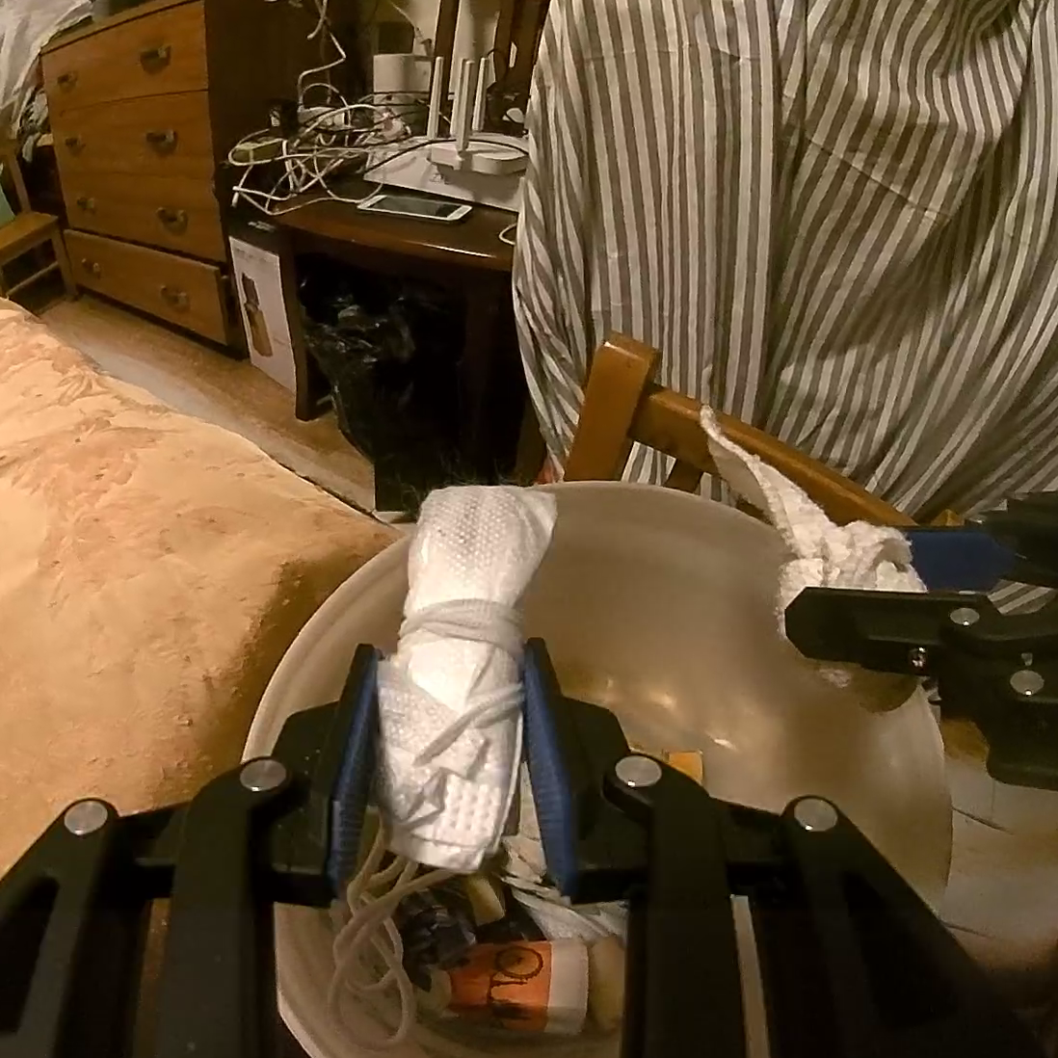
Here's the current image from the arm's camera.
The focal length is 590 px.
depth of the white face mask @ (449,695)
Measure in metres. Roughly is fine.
0.10 m.

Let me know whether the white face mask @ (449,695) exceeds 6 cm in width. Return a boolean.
False

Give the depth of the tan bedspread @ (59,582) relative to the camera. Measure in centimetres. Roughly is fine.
22 cm.

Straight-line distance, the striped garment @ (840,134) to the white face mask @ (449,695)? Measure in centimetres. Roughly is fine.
63 cm.

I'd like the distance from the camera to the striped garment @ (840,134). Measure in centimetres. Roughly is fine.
39 cm.

